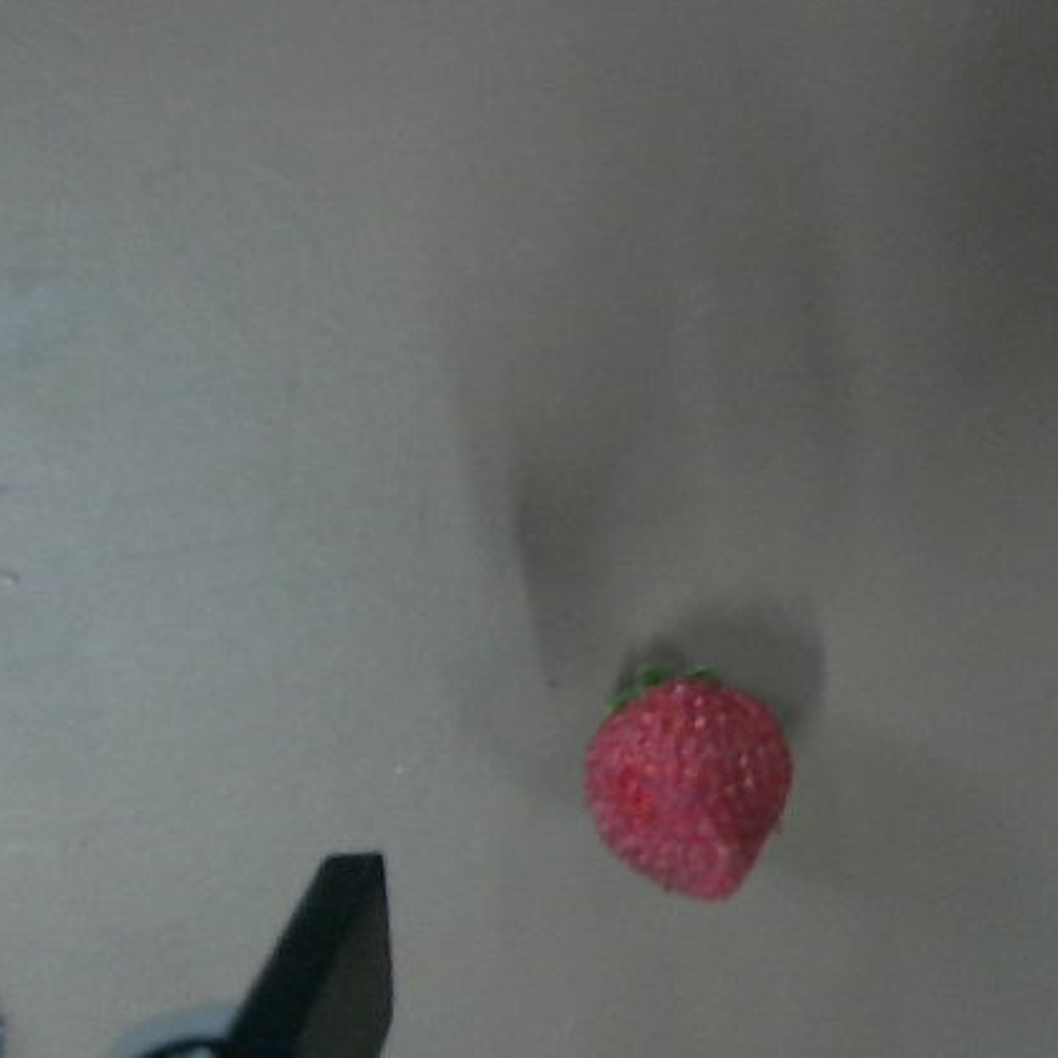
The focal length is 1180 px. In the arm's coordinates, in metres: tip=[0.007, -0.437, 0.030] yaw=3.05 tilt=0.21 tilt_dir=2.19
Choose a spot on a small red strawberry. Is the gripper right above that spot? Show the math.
Small red strawberry: at (691, 767)
Where the gripper would land: (720, 850)
Gap right in the picture ≈ -0.003 m
Gap up in the picture ≈ 0.010 m
Picture right, in the arm's axes = (cos(yaw), sin(yaw)) = (cos(3.05), sin(3.05)) = (-0.996, 0.091)
Picture up, in the arm's axes = (-sin(yaw), cos(yaw)) = (-0.091, -0.996)
Move = gap right × picture right + gap up × picture up = -0.003 × (-0.996, 0.091) + 0.010 × (-0.091, -0.996) = (0.002, -0.010) m
New position = tip + move = (0.007, -0.437) + (0.002, -0.010) = (0.009, -0.447) m
Length of the move = √(0.002² + (-0.010)²) = 0.010 m
Lined up (within 0.02 m)? 0.010 < 0.02, so yes
